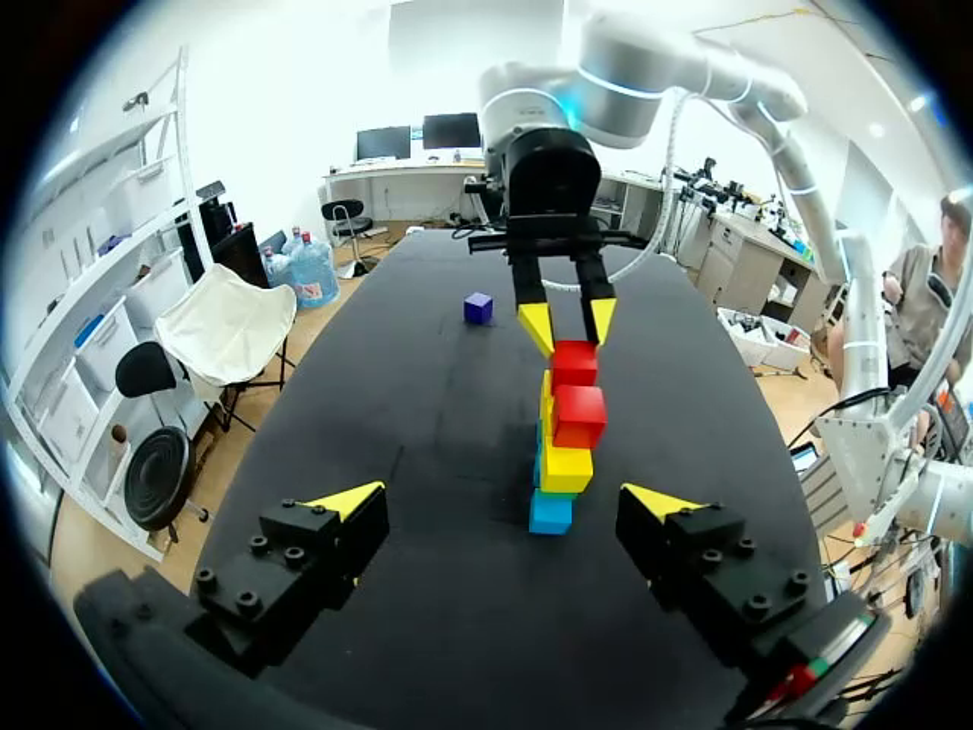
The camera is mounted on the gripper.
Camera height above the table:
0.269 meters
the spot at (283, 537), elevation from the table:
0.197 meters
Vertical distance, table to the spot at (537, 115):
0.287 meters
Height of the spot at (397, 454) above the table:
0.000 meters
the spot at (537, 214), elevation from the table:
0.199 meters
